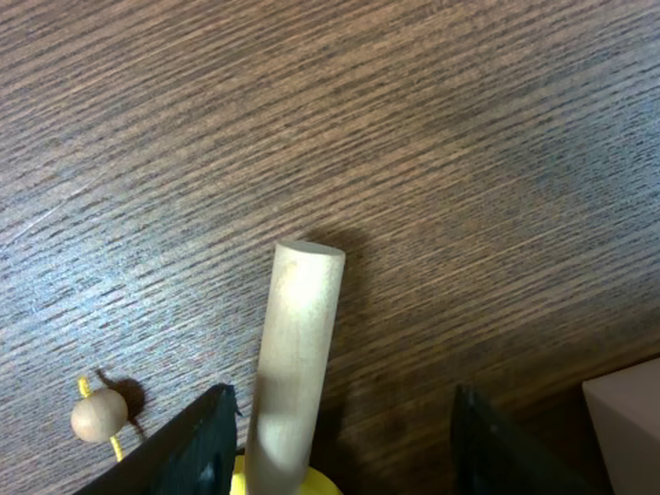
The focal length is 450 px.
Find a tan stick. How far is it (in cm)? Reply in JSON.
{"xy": [310, 263], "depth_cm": 9.2}
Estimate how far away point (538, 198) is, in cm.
11.0
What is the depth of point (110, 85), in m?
0.110
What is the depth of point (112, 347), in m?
0.113
